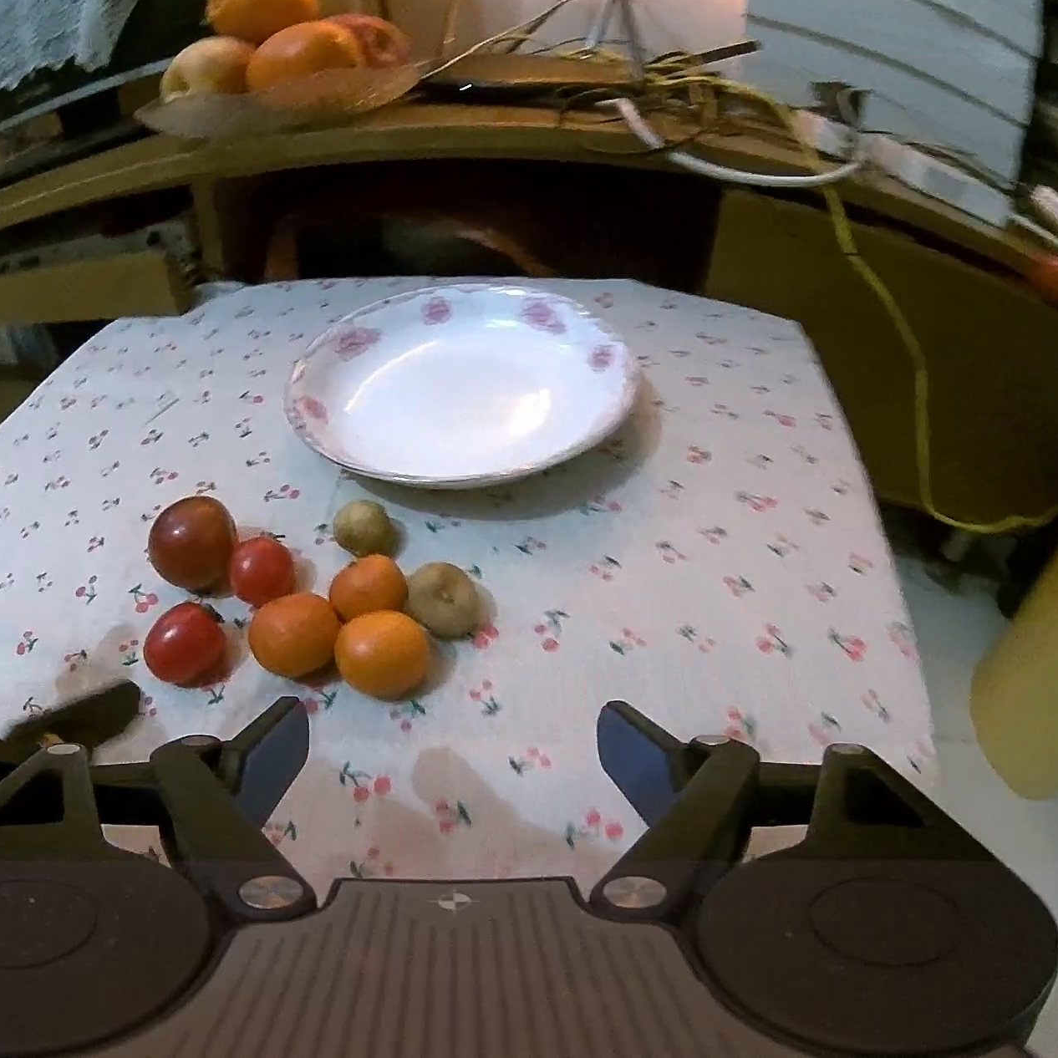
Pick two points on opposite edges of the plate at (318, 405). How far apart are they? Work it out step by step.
Physical size ≈ 18.1 cm
Edge pixels: (285, 402), (638, 370)
Size in the image = √((638 − 285)² + (402 − 370)²) = 354 px
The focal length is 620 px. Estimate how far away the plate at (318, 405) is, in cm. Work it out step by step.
Depth = focal length × physical size ÷ size in the image = 620 × 18.1 ÷ 354 = 31.7 cm
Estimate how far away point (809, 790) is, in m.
0.075
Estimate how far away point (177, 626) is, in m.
0.226
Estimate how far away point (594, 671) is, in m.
0.230
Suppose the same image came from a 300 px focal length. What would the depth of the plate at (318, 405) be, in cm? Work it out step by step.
Depth = focal length × physical size ÷ size in the image = 300 × 18.1 ÷ 354 = 15.3 cm
